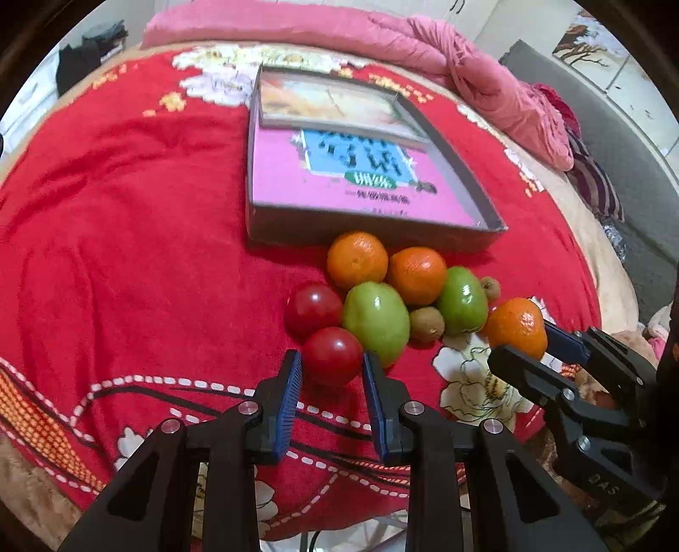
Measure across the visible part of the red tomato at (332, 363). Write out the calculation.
True size ~ 2.8 cm
Opposite edges: (332, 327), (332, 386)
Apparent size = 386 - 327 = 59 px
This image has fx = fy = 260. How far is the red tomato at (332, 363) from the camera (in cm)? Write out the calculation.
Depth = focal length * true size / apparent size = 260 * 2.8 / 59 = 12.3 cm
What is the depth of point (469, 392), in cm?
16.6
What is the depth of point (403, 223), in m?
0.17
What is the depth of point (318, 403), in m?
0.13
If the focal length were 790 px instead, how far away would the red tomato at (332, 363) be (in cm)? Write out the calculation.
Depth = focal length * true size / apparent size = 790 * 2.8 / 59 = 37.5 cm
